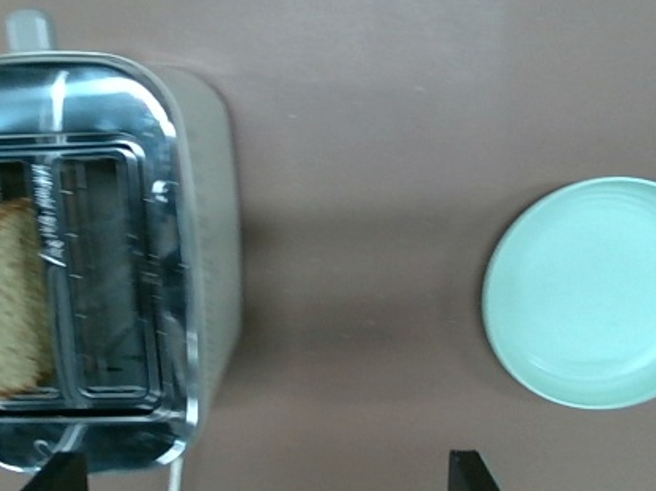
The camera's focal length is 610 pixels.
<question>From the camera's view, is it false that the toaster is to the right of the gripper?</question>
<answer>yes</answer>
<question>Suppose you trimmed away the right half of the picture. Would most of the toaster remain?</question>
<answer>yes</answer>
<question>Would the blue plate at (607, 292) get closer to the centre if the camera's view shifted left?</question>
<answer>no</answer>
